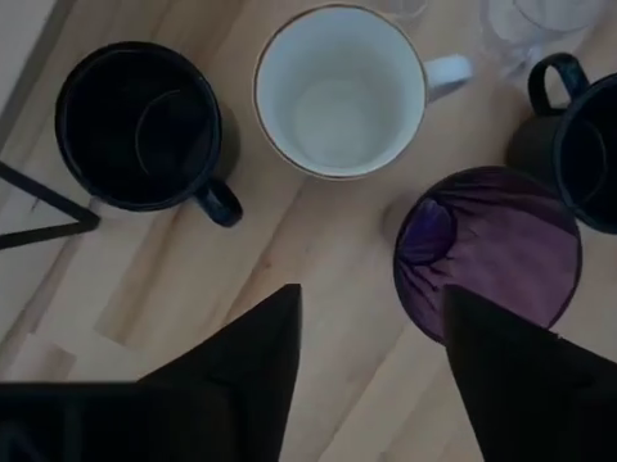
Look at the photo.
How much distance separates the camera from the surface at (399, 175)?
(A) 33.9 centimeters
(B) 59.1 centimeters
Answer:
(A)
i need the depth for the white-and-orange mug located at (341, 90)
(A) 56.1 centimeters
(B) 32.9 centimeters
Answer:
(B)
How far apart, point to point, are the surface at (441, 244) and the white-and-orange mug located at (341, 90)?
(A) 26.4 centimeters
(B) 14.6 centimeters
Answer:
(B)
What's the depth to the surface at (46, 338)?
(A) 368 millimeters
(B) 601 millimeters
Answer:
(A)
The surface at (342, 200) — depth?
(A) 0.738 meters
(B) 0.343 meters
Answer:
(B)
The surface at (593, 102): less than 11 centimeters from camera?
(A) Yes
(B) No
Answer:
(B)
